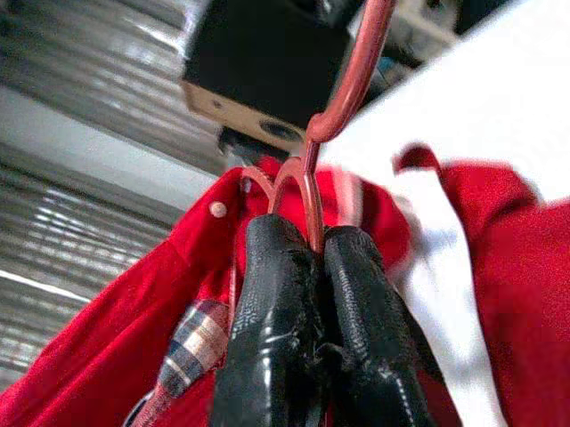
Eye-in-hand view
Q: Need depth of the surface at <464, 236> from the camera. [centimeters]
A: About 20.9 centimeters.
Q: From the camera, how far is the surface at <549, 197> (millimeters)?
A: The camera is 183 millimeters from the surface at <549, 197>.
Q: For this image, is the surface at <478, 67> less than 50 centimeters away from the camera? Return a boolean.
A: True
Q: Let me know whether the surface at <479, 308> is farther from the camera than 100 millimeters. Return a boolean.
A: True
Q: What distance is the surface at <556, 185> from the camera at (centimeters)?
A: That's 18.3 centimeters.
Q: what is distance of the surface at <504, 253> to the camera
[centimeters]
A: 19.0 centimeters from the camera.
